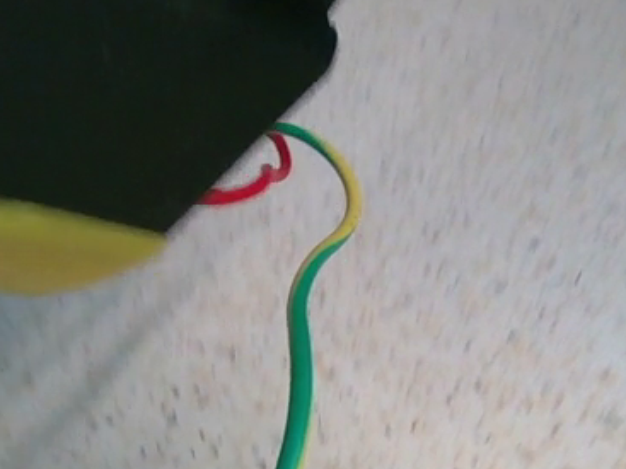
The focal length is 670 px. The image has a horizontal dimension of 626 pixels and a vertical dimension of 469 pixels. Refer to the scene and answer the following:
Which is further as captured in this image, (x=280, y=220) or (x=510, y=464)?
(x=280, y=220)

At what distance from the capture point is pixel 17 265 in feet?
0.30

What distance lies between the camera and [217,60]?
0.254 feet

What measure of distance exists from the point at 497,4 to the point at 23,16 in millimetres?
356

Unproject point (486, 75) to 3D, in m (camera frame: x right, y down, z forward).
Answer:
(0.085, -0.078, 0.342)

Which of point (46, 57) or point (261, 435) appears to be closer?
point (46, 57)

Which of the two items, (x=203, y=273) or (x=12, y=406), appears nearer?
(x=12, y=406)

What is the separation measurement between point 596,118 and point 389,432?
7.60 inches

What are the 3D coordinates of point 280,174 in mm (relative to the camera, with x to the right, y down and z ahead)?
(-14, -25, 284)

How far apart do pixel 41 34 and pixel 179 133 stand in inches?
0.76

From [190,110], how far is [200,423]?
0.16 meters

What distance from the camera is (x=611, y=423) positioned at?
0.751 feet

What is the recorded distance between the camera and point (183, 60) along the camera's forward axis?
0.249ft

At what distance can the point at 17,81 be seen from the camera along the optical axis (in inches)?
2.80

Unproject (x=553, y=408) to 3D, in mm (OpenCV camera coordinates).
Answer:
(83, 60, 231)

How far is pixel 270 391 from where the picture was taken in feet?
0.75

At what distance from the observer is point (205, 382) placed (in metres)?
0.23

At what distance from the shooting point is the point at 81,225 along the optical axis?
3.34 inches

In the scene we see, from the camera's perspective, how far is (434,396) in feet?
0.76

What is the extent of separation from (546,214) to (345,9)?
0.16 m

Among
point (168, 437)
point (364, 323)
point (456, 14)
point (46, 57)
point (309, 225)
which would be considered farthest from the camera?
point (456, 14)

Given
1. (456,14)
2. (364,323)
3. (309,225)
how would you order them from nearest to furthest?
(364,323), (309,225), (456,14)

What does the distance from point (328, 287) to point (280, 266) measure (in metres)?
0.02
